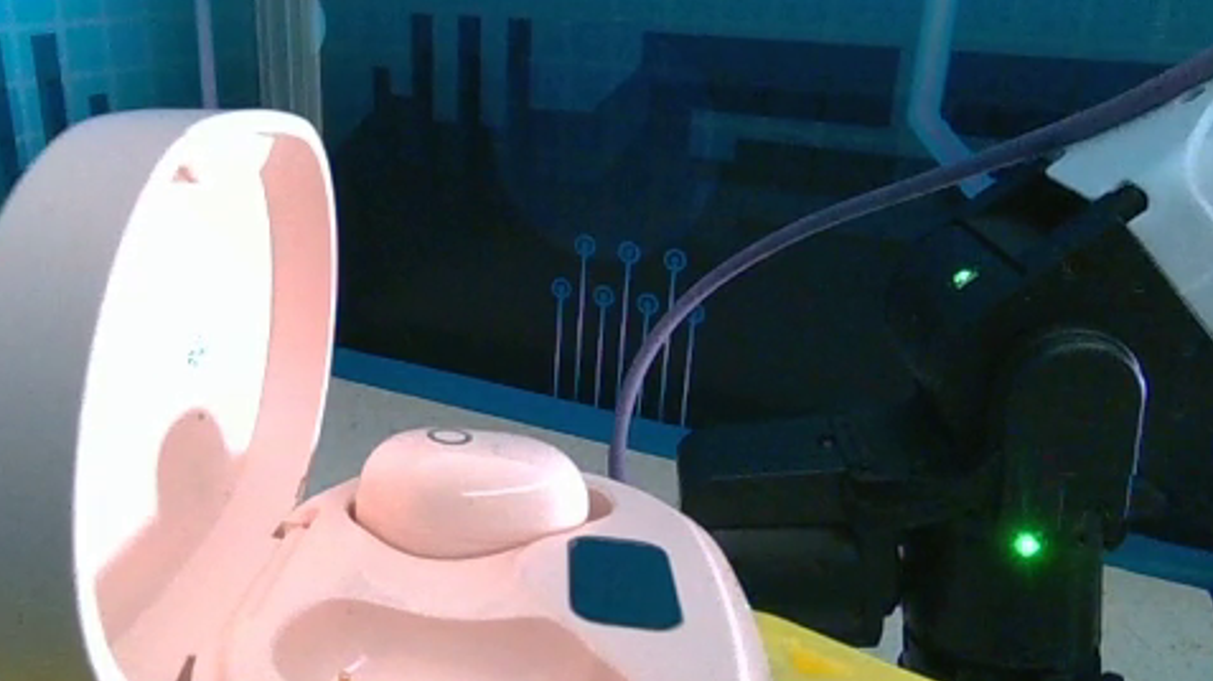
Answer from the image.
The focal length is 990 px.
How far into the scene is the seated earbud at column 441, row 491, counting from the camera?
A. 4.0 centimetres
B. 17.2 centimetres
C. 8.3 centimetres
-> C.
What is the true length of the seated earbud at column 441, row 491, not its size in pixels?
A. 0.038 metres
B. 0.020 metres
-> B.
